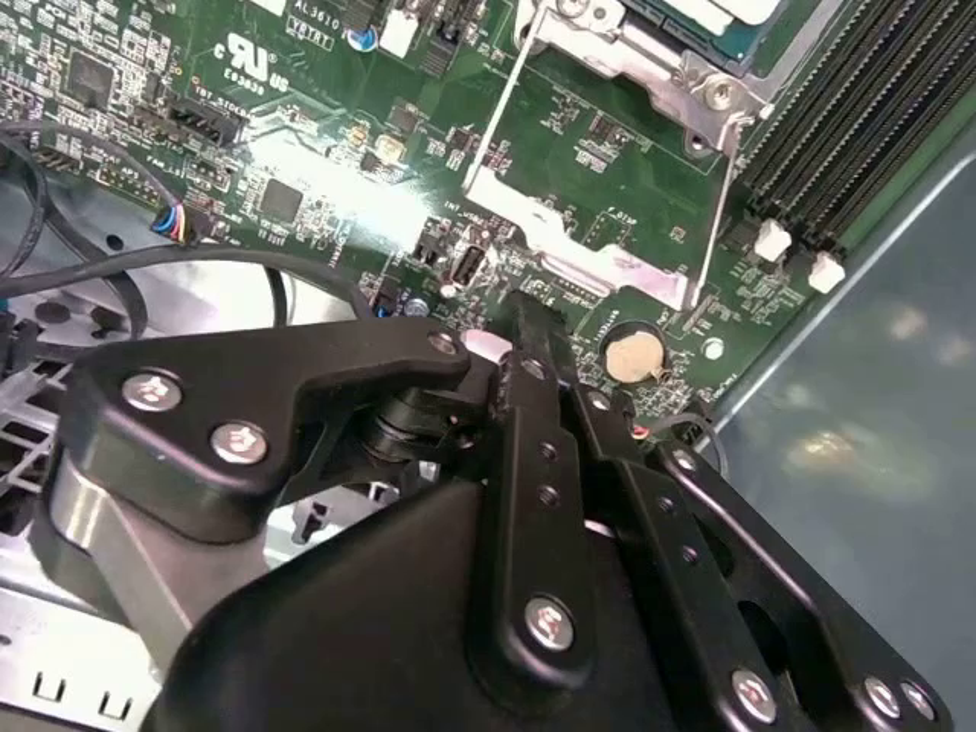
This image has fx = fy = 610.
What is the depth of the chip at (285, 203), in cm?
17.7
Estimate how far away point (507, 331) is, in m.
0.15
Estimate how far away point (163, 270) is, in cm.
21.2
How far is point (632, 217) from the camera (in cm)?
18.6
